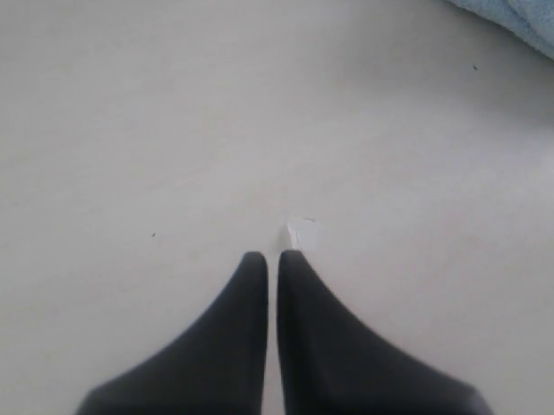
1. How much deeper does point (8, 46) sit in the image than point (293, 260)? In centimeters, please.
12.3 centimetres
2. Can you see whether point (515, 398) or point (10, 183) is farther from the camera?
point (515, 398)
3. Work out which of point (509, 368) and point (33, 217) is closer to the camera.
point (33, 217)
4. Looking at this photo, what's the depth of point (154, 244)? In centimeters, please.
22.9 centimetres
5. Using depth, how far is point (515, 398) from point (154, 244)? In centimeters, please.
22.6 centimetres
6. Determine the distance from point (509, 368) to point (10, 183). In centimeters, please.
29.5 centimetres
